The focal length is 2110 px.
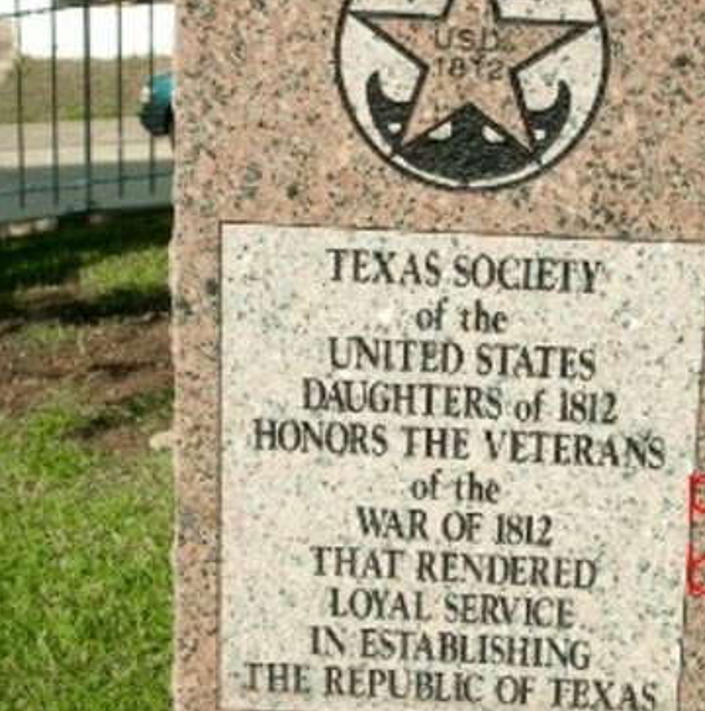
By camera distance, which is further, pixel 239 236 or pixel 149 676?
pixel 149 676

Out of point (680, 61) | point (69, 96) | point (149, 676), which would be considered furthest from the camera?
point (69, 96)

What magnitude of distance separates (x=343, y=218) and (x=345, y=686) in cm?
93

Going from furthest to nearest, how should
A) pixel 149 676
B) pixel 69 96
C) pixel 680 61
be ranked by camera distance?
pixel 69 96 > pixel 149 676 > pixel 680 61

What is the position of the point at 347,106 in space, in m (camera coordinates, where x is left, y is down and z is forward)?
(0.01, -0.45, 3.81)

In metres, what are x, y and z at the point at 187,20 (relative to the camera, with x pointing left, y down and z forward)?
(0.29, -0.60, 3.79)

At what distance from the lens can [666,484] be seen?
3.96 meters

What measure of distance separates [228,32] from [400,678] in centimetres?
129

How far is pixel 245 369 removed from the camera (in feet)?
13.1

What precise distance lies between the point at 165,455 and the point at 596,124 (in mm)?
3318

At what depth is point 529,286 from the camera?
3.88 meters

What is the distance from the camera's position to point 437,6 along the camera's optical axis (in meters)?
3.77

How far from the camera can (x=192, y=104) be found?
383 cm

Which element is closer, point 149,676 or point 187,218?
point 187,218

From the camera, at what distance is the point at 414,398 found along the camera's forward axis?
399cm

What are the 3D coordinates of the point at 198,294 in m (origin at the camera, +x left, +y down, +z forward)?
(0.29, -0.11, 3.95)

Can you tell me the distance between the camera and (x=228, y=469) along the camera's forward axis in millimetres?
4046

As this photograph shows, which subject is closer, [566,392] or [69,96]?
[566,392]

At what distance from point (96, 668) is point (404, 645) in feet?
4.81

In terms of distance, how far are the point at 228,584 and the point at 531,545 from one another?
0.59m

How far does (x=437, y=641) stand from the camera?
4.10 m

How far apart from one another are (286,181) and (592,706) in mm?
1176

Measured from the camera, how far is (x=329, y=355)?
13.1ft
